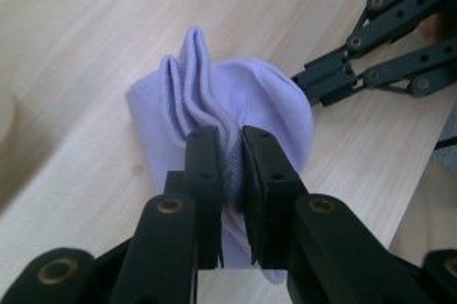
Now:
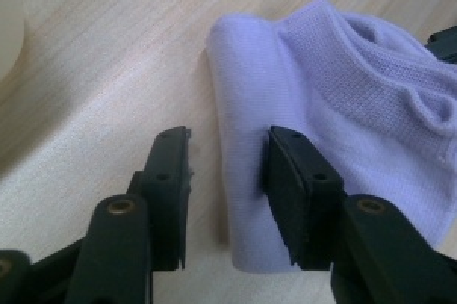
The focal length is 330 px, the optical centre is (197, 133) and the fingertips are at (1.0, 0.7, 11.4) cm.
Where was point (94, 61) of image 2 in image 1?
[63, 117]
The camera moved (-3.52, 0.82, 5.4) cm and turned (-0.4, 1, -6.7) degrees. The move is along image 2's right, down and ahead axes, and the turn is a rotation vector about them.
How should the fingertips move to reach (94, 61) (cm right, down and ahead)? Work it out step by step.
Same point in image 1: (63, 117)
Lens distortion: small
Corrected for the turn = (63, 117) rotated by (0.4, -1, 6.7) degrees = (59, 99)
Shift in y = 99 - 61 = 38 px
Pixels from centre = 99 - 133 = -34 px
Depth = (focal length * move down - pixels from centre * move ahead) / shift = (330 * 0.82 - (-34) * 5.4) / 38 = (270.6 - (-183.6)) / 38 = 454.2 / 38 = 12.0 cm
Right of the camera = (x - centre x) * depth / focal length = (94 - 197) * 12.0 / 330 = -3.7 cm
Down from the camera = (y - centre y) * depth / focal length = (61 - 133) * 12.0 / 330 = -2.6 cm
From the fingertips = (right, down, depth) - fingertips = (-3.7, -2.6, 12.0) - (1.0, 0.7, 11.4) = (-4.7, -3.3, 0.6) cm
Between the fingers? no
